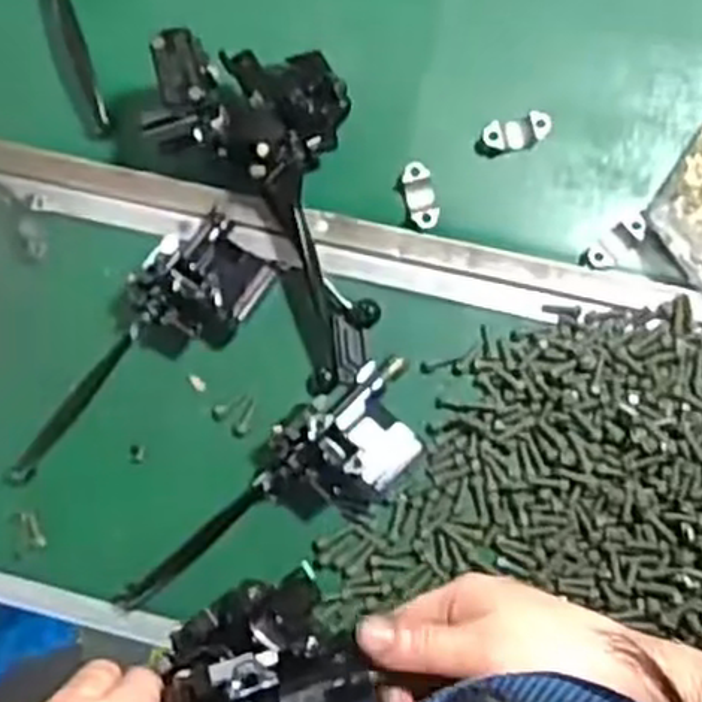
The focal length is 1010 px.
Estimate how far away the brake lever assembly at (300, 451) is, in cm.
64.0
